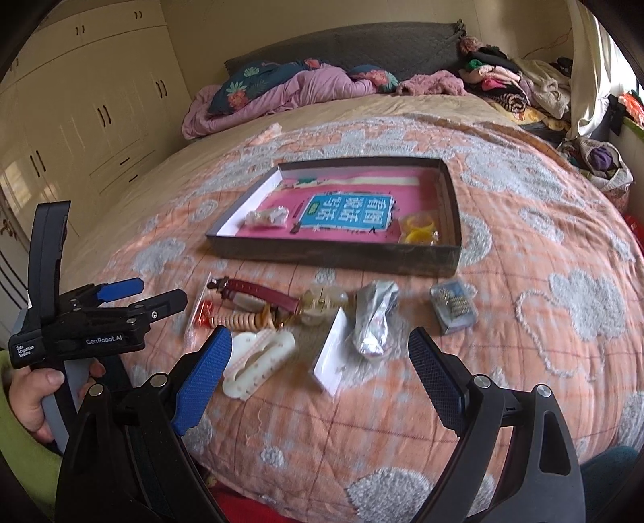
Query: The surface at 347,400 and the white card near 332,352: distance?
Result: About 0.043 meters.
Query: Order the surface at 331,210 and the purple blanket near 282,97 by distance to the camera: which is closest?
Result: The surface at 331,210.
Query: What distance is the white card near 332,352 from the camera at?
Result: About 0.174 meters.
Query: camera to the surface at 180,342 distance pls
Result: About 0.242 meters.
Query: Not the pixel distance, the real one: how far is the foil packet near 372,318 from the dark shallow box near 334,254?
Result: About 0.084 meters.
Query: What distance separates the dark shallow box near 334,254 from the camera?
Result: About 0.250 meters.
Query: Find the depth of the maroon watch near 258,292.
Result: About 0.223 meters.
